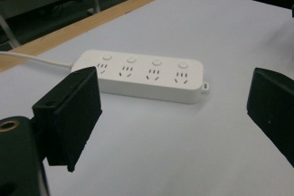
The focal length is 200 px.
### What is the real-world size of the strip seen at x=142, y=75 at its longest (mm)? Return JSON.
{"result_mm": 217}

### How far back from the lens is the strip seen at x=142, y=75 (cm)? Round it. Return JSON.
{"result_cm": 30}

